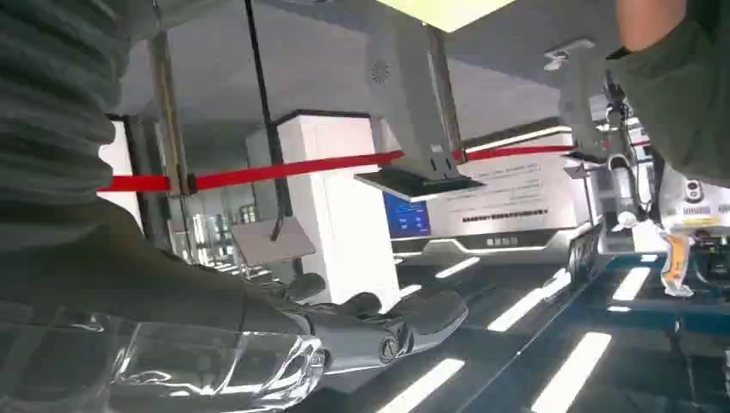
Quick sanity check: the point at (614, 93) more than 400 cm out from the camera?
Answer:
no
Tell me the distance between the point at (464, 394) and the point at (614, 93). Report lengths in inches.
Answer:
Just about 84.6 in.
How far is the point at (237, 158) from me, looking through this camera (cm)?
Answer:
That's 407.5 cm.
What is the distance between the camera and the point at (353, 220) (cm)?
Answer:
374.1 cm.
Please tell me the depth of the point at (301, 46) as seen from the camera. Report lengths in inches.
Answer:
Roughly 86.6 in from the viewpoint.
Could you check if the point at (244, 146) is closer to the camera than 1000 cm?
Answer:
yes
